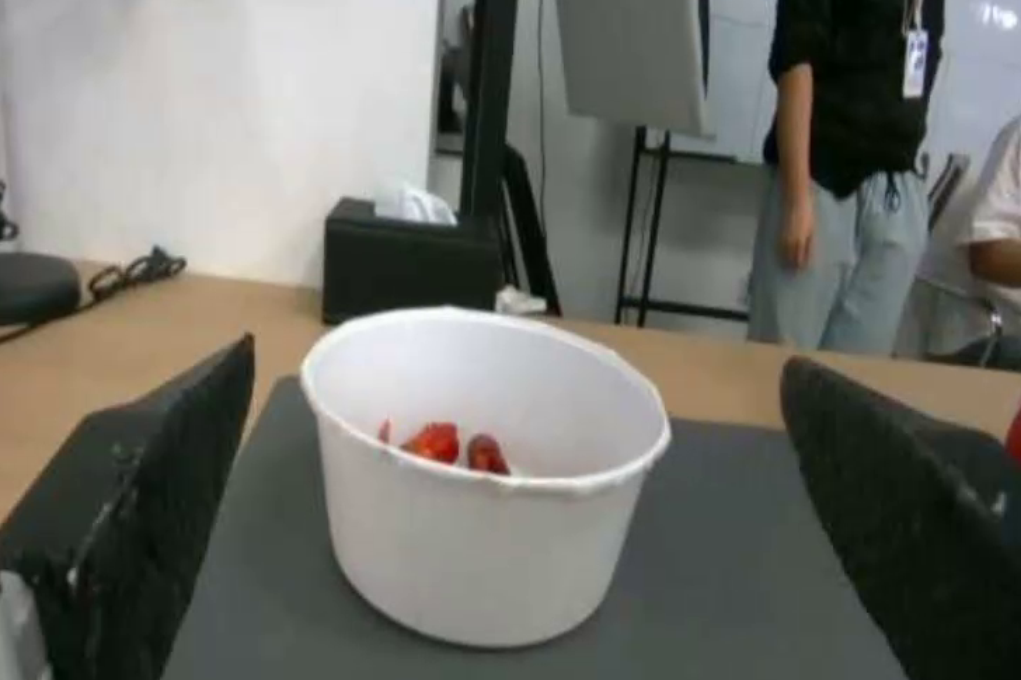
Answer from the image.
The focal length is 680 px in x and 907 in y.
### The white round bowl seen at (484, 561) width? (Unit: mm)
192 mm.

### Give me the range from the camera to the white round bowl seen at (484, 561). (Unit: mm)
368 mm.

